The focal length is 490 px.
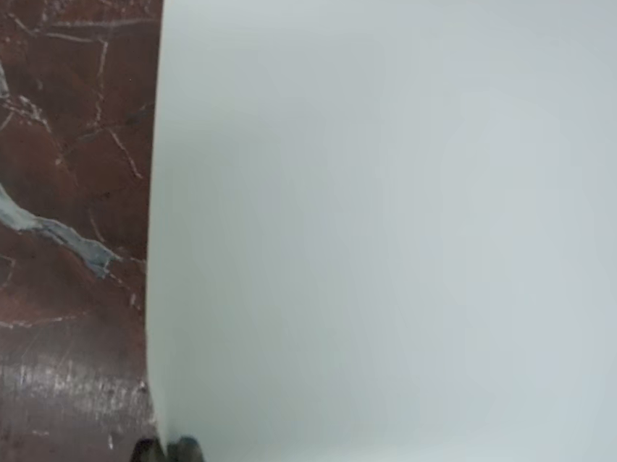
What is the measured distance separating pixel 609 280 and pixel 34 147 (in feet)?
0.537

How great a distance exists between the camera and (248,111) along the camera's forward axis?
0.454 feet

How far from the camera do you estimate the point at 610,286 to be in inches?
6.32

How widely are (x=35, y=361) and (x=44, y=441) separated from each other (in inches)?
0.97

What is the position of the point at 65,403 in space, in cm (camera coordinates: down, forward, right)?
(5.2, 14.4, -7.6)

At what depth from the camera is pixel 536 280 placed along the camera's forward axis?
0.510 feet

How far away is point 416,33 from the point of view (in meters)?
0.141

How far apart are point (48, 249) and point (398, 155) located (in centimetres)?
10.5

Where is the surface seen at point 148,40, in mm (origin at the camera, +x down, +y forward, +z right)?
(-52, 133, -46)

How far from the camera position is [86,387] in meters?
0.145

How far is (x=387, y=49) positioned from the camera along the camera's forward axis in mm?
141

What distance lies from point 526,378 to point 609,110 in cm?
7.0

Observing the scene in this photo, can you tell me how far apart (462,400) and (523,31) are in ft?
0.311

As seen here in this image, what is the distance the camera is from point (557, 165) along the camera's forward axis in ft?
0.501

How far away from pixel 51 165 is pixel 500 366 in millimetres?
137

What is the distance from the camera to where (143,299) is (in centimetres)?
14.4

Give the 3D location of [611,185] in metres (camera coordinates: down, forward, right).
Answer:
(-0.013, 0.157, 0.075)

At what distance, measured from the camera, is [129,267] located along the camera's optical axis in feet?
0.466
